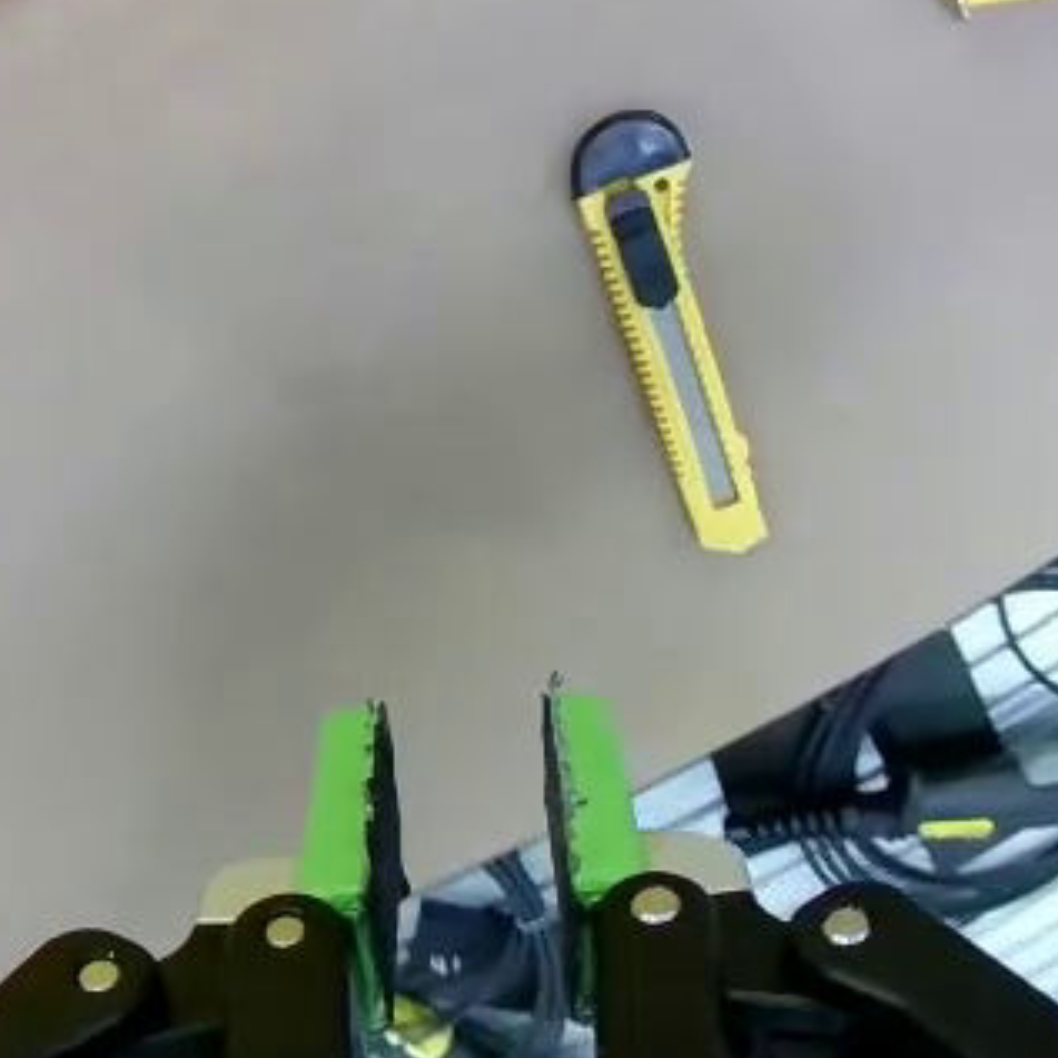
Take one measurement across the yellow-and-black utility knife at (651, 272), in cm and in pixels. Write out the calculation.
Real size ≈ 14.3 cm
Opposite edges: (619, 114), (708, 549)
Size in the image = sqrt((708 - 619)^2 + (549 - 114)^2) = 444 px
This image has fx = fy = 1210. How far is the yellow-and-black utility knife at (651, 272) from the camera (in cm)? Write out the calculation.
Distance = focal length * real size / size in the image = 1210 * 14.3 / 444 = 39.0 cm
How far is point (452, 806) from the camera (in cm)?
43.1
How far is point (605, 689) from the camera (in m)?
0.411
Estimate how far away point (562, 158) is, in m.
0.362
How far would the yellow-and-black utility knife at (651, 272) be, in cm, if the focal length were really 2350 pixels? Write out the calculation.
Distance = focal length * real size / size in the image = 2350 * 14.3 / 444 = 75.7 cm
